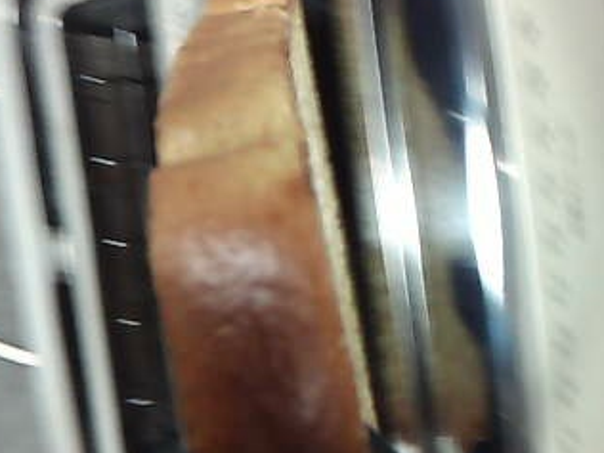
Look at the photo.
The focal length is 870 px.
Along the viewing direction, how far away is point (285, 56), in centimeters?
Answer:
The depth is 10.5cm.
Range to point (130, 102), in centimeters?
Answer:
About 27.1cm from the camera.
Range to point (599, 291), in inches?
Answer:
I'd estimate 10.3in.
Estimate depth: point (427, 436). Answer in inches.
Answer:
7.8in from the camera.
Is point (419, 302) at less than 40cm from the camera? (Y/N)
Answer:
Y
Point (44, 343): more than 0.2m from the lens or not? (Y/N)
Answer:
Y
